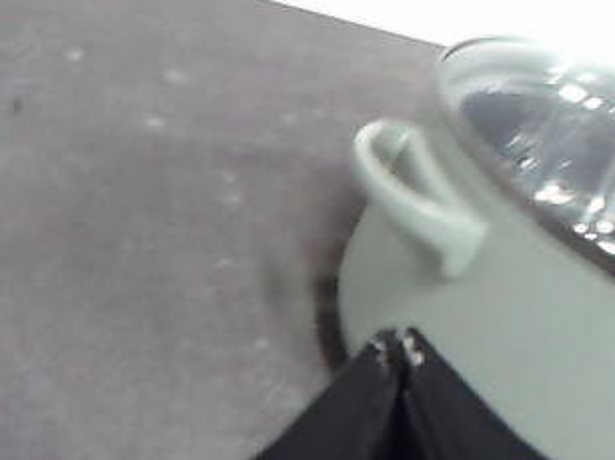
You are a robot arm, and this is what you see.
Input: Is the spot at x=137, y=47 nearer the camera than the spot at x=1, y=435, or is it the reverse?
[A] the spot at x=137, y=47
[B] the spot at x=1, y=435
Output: [B]
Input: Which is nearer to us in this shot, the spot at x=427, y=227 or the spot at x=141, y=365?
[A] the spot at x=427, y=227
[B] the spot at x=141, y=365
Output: [A]
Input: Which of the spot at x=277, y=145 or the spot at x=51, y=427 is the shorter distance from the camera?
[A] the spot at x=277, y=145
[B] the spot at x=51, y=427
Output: [B]
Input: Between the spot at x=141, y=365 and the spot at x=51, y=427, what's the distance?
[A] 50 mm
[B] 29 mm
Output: [A]
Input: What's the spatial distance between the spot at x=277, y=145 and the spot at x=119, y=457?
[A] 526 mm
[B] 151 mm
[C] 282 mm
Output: [C]
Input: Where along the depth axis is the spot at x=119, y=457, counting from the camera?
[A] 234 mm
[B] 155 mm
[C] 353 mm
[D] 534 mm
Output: [C]
